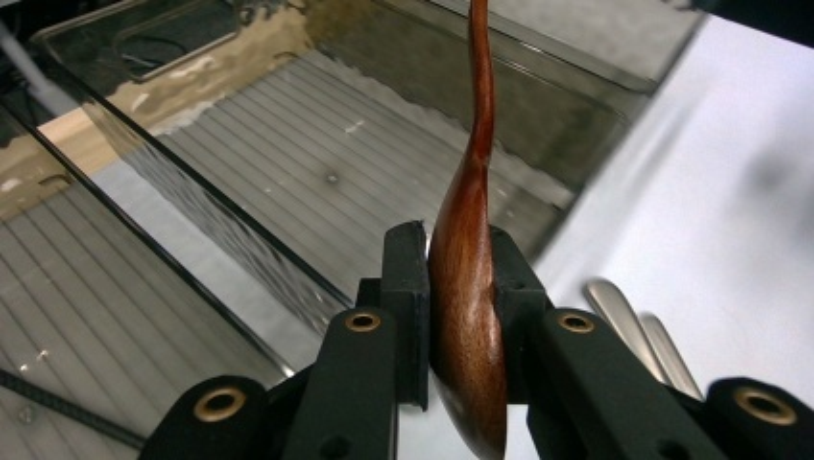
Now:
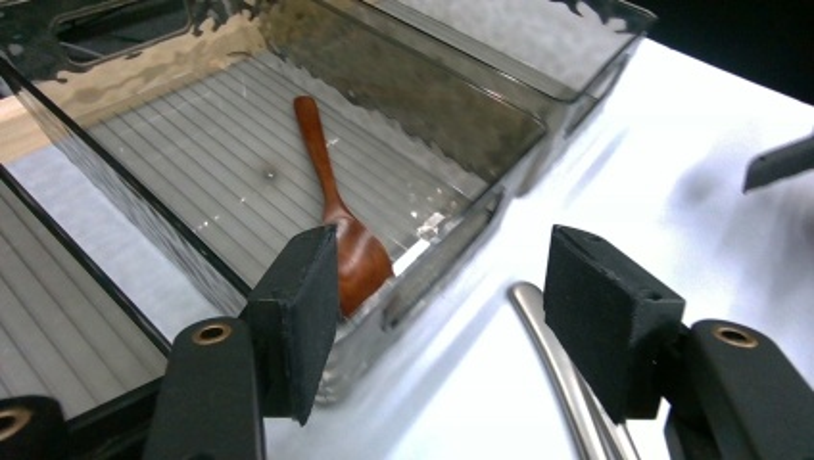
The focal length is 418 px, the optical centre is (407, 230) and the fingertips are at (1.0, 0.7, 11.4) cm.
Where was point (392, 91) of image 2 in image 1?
[448, 86]
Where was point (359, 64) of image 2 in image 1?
[412, 59]
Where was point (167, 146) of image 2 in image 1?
[227, 153]
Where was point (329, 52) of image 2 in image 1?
[380, 49]
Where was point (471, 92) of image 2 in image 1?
[537, 85]
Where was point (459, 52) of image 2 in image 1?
[516, 41]
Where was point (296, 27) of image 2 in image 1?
[345, 25]
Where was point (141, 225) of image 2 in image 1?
[217, 236]
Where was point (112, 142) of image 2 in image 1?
[174, 152]
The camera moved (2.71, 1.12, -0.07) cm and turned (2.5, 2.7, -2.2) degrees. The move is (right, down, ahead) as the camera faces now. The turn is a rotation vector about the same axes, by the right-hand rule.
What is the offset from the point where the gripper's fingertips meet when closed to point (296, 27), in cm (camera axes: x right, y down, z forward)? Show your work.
Match in image 1: (345, 25)
Lens distortion: small
With the camera's turn undone = (345, 25) rotated by (-2.5, -2.7, 2.2) degrees = (334, 43)
Parallax in x = 334 − 296 = 38 px
Pixels from centre = 334 − 407 = -73 px
Depth = (focal length × move right − pixels from centre × move ahead) / parallax = (418 × 2.71 − (-73) × (-0.07)) / 38 = (1132.78 − 5.11) / 38 = 1127.67 / 38 = 29.7 cm
Right of the camera = (x − centre x) × depth / focal length = (296 − 407) × 29.7 / 418 = -7.9 cm
Down from the camera = (y − centre y) × depth / focal length = (27 − 230) × 29.7 / 418 = -14.4 cm
Offset = (right, down, depth) − fingertips = (-7.9, -14.4, 29.7) − (1.0, 0.7, 11.4) = (-8.9, -15.1, 18.3) cm
Between the fingers? no
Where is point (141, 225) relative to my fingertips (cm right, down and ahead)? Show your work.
Match in image 1: (217, 236)
Lens distortion: small
With the camera's turn undone = (217, 236) rotated by (-2.5, -2.7, 2.2) degrees = (192, 247)
Parallax in x = 192 − 141 = 51 px
Pixels from centre = 192 − 407 = -215 px
Depth = (focal length × move right − pixels from centre × move ahead) / parallax = (418 × 2.71 − (-215) × (-0.07)) / 51 = (1132.78 − 15.05) / 51 = 1117.73 / 51 = 21.9 cm
Right of the camera = (x − centre x) × depth / focal length = (141 − 407) × 21.9 / 418 = -13.9 cm
Down from the camera = (y − centre y) × depth / focal length = (225 − 230) × 21.9 / 418 = -0.3 cm
Offset = (right, down, depth) − fingertips = (-13.9, -0.3, 21.9) − (1.0, 0.7, 11.4) = (-14.9, -1.0, 10.5) cm
Between the fingers? no
